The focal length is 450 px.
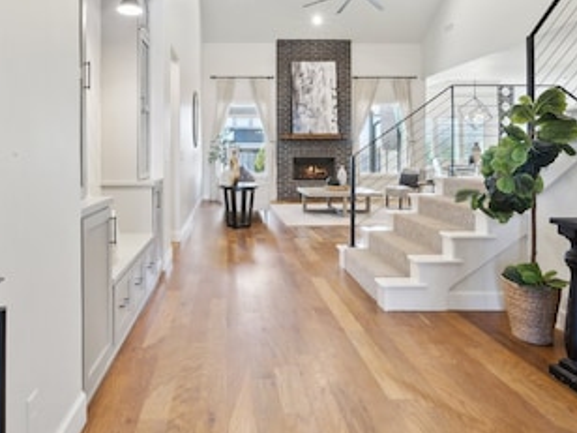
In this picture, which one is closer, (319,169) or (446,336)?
(446,336)

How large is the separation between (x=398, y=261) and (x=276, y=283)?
38.8 inches

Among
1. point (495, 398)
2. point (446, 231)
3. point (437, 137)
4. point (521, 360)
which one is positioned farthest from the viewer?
point (437, 137)

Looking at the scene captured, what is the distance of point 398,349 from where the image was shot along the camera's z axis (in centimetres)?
271

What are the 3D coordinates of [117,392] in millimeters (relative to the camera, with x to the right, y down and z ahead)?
(-793, 782, 2103)

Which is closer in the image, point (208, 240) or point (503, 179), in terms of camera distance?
point (503, 179)

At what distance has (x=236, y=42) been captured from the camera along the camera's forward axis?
9.26 metres

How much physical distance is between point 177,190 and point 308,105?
495 cm

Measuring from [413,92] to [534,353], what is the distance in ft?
26.7

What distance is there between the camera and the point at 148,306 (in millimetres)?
3216

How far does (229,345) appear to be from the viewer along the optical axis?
264cm

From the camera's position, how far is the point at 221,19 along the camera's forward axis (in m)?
8.77

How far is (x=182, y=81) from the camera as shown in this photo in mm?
5911

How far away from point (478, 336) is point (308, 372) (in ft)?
3.78

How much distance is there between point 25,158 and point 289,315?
86.5 inches

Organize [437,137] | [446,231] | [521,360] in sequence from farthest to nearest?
[437,137] → [446,231] → [521,360]

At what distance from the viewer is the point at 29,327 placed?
4.40 feet

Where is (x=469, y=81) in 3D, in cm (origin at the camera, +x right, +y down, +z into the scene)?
(368, -287, 963)

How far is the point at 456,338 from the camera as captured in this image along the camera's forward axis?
290 cm

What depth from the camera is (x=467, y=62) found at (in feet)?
27.2

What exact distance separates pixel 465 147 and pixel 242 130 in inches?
189

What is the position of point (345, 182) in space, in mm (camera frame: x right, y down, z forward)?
(940, -647, 8110)

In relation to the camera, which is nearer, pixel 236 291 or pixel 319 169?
pixel 236 291
